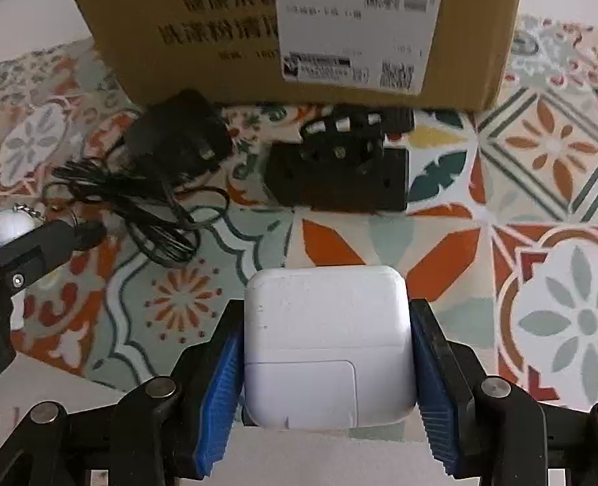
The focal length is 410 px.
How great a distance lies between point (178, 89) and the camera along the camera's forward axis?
231 millimetres

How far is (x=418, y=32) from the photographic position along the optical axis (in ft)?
0.545

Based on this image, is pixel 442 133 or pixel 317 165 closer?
pixel 317 165

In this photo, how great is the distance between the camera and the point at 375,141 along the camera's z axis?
163 mm

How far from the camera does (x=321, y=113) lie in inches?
8.93

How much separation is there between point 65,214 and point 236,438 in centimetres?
17.0

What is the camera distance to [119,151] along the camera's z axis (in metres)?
0.241

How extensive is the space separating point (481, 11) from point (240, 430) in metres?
0.208

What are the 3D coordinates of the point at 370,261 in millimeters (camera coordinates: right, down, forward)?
(32, 8, 179)

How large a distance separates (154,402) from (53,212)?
208 millimetres

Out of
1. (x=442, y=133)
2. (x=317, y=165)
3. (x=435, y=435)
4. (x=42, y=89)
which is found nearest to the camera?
(x=435, y=435)

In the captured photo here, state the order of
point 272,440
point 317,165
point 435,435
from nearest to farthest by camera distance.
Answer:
1. point 435,435
2. point 272,440
3. point 317,165

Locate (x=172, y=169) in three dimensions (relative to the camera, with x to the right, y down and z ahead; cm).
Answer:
(-6.6, -3.7, 20.2)

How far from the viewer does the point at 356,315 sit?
4.04 inches

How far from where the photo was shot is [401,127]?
0.150m

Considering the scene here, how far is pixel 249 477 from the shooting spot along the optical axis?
0.472ft

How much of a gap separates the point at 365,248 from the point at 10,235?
15.5 cm

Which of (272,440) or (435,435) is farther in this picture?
(272,440)

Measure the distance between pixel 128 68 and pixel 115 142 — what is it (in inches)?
2.01

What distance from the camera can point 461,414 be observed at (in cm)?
6.9

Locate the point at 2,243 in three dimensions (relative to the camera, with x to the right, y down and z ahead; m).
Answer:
(-0.121, 0.004, 0.134)

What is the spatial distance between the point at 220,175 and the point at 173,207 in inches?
1.38

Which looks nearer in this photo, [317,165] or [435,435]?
[435,435]
